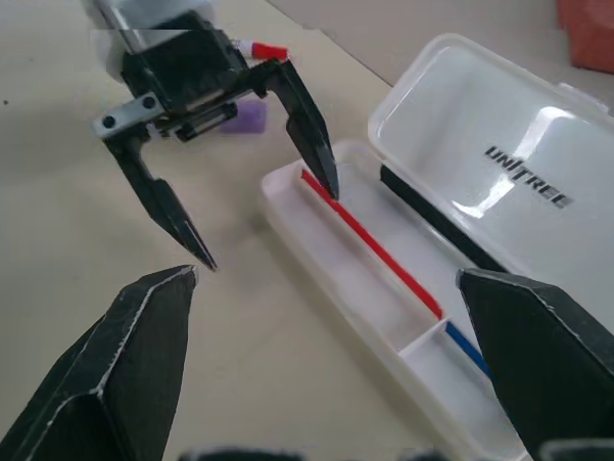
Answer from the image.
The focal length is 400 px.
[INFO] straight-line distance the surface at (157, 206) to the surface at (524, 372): 16.1 centimeters
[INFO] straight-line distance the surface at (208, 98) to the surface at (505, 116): 15.1 centimeters
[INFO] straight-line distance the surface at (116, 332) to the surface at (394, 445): 15.1 centimeters
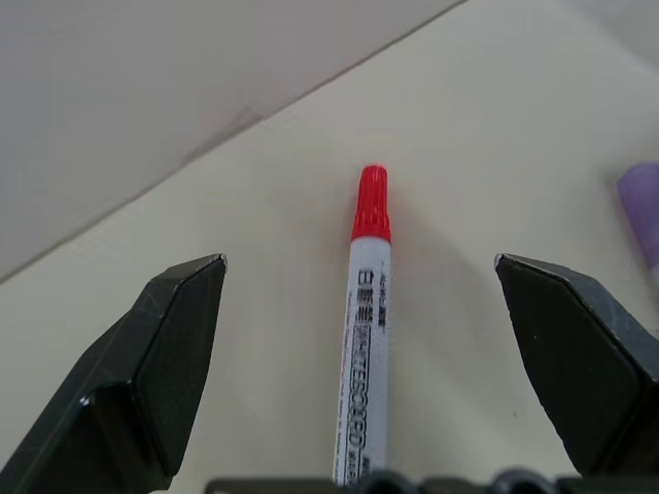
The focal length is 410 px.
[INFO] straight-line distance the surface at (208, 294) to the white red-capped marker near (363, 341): 5.2 centimeters
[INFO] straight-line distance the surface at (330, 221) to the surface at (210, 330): 7.2 centimeters
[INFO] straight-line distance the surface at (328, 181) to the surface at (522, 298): 8.9 centimeters
